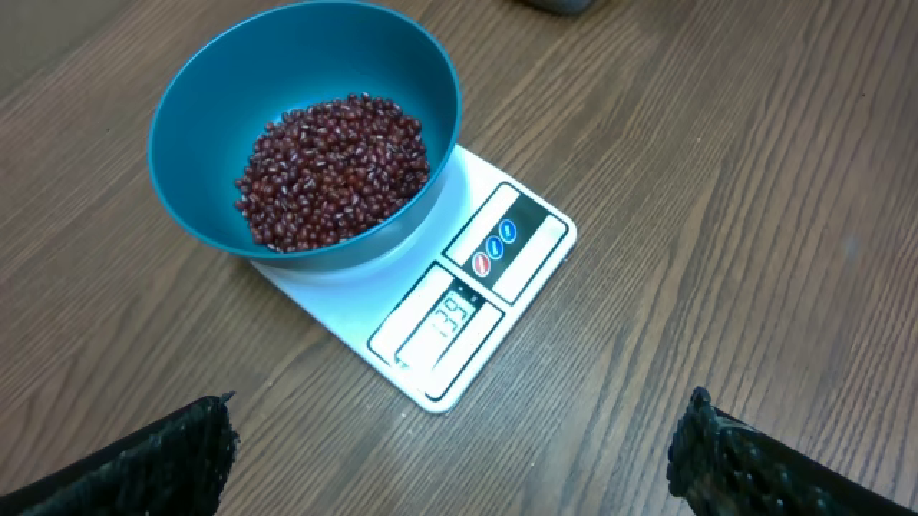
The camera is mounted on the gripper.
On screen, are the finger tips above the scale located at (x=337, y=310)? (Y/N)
N.
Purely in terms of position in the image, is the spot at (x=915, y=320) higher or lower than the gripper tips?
In the image, the spot at (x=915, y=320) appears higher than the gripper tips.
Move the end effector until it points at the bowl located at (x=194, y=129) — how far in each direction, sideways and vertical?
Translate 0.155 m left and 0.022 m up.
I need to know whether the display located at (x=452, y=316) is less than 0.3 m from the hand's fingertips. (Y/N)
Y
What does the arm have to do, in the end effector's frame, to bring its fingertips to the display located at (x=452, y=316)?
It's 0.005 m left, 0.082 m down and 0.167 m forward in the gripper's frame.
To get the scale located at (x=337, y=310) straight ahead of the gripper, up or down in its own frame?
To aim directly at the scale located at (x=337, y=310), the end effector must shift, in its own frame, down.
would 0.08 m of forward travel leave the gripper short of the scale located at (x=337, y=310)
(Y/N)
Y
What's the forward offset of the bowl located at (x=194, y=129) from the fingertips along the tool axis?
Approx. 0.204 m.
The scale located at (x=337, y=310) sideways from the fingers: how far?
It comes to 0.075 m left.
